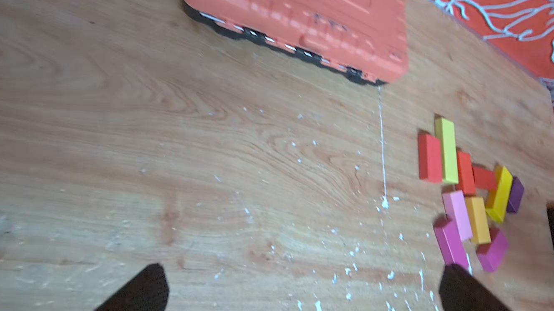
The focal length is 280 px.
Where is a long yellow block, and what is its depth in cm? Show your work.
Pixel: (499, 195)
Edges: (493, 220), (504, 167)
Apparent size = √((504 - 493)² + (220 - 167)²) = 54 px
Physical size ≈ 9.2 cm
Distance = focal length × physical size / apparent size = 280 × 9.2 / 54 = 47.7 cm
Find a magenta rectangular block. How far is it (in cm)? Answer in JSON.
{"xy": [452, 198], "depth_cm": 39.5}
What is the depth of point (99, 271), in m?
0.201
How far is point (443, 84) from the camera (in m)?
0.476
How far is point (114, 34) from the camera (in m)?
0.243
